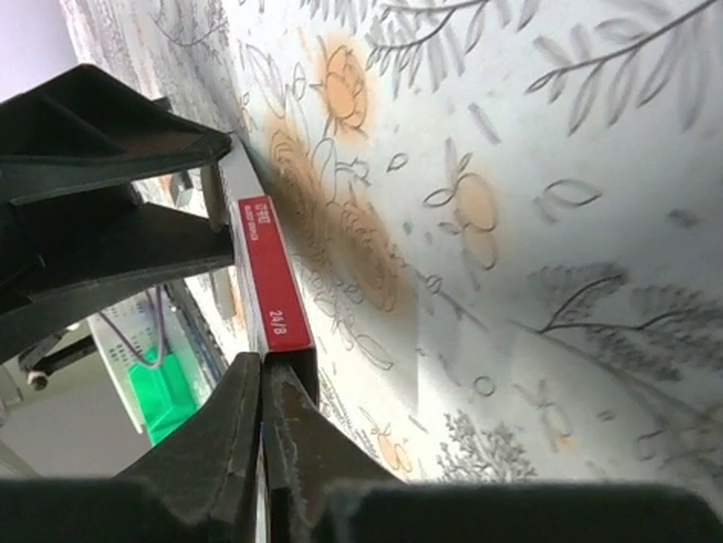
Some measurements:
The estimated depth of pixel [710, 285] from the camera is 0.07 metres.
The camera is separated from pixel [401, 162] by 0.13 metres.
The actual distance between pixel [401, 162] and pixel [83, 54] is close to 0.67 metres.
